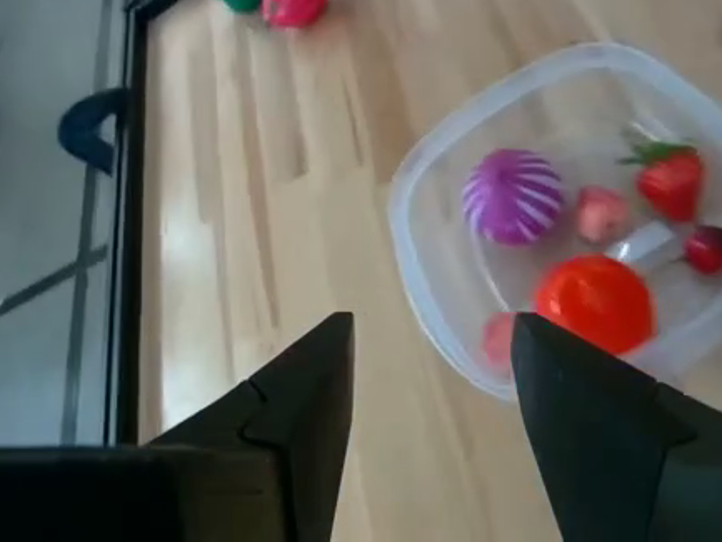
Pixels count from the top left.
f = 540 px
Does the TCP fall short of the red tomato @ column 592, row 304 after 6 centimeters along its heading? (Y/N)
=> Y
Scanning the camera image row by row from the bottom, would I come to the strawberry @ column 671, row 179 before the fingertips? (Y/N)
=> N.
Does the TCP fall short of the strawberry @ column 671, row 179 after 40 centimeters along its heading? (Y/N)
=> N
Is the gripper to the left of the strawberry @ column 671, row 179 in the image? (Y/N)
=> Y
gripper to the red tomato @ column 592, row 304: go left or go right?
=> Right.
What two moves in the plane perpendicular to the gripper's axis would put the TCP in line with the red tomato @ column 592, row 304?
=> 8.1 centimeters to the right and 5.4 centimeters down.
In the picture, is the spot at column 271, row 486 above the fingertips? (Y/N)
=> N.
